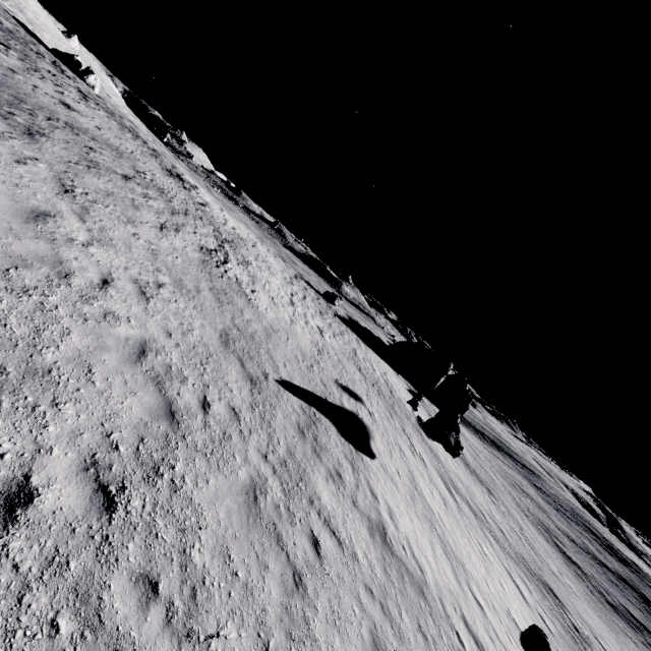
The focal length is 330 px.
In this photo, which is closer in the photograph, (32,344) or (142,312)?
(32,344)

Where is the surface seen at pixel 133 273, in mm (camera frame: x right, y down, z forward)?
(-5633, -1539, 9562)

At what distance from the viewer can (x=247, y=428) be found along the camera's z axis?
871 centimetres

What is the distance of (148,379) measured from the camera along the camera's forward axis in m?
6.99

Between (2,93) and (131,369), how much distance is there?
11.5 metres

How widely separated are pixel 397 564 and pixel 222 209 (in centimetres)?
3079

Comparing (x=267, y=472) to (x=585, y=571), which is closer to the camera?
(x=267, y=472)

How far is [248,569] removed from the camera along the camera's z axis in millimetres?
5707

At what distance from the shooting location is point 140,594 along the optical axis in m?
4.21

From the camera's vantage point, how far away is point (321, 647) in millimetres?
5773

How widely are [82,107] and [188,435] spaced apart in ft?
64.5

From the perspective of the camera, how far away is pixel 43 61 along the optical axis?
18656mm

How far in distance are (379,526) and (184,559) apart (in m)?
7.64

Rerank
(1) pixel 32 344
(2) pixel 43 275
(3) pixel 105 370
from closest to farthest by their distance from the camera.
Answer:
(1) pixel 32 344, (3) pixel 105 370, (2) pixel 43 275

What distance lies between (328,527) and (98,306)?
25.3 ft

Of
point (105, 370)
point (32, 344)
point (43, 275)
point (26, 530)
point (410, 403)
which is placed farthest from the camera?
point (410, 403)

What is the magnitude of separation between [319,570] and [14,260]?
29.2 feet

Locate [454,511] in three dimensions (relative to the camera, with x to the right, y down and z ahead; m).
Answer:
(7.92, 11.42, 20.03)

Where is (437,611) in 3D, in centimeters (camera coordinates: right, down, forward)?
(345, 878, 998)

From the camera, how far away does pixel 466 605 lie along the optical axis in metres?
12.0

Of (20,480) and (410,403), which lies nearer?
(20,480)

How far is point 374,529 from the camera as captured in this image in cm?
1032

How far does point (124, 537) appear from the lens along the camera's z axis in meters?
4.54
